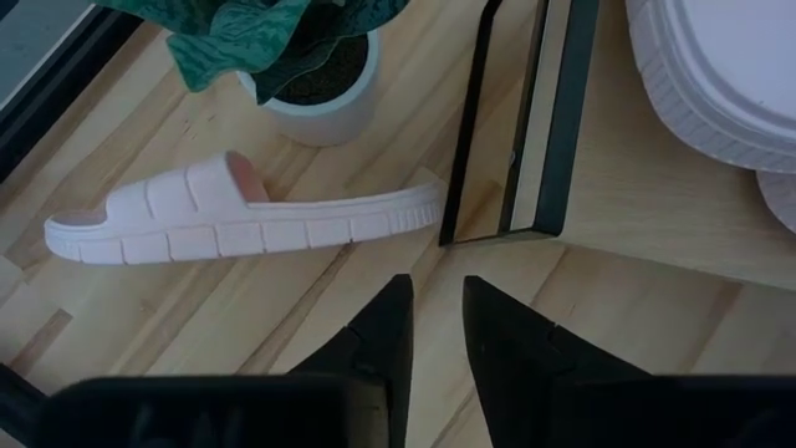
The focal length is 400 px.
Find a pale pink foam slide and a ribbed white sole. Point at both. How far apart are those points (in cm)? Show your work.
Pale pink foam slide: pixel (194, 213), depth: about 22.3 cm
Ribbed white sole: pixel (300, 225), depth: about 23.6 cm
Offset across the image: about 5.6 cm
Depth offset = 23.6 - 22.3 = 1.3 cm
Total distance = sqrt(offset across the image^2 + depth offset^2) = sqrt(5.6^2 + 1.3^2) = 5.7 cm
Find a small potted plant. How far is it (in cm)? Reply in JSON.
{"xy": [325, 47], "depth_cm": 17.1}
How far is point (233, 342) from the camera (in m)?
0.309
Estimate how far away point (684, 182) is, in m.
0.186
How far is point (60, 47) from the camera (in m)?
0.308
